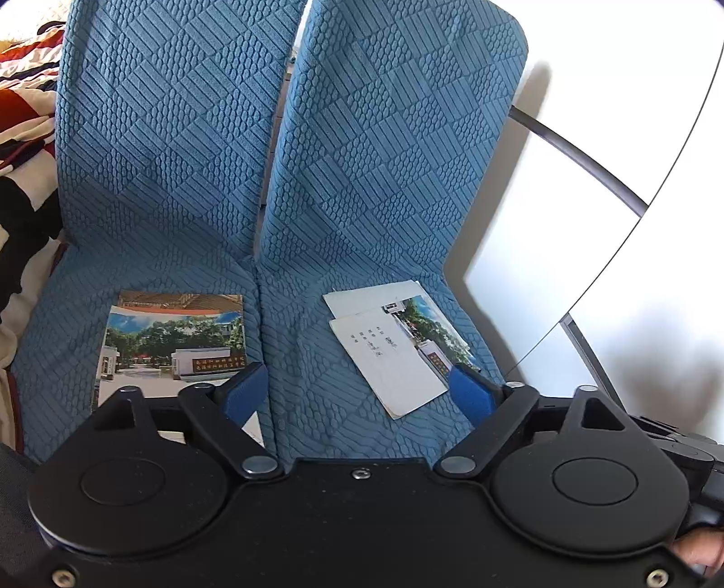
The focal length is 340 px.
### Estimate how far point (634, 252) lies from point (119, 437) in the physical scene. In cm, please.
59.5

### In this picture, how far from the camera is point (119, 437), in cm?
5.6

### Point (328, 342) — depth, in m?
0.487

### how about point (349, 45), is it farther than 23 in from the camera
no

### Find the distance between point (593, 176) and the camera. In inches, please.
18.0

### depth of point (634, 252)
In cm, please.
39.5

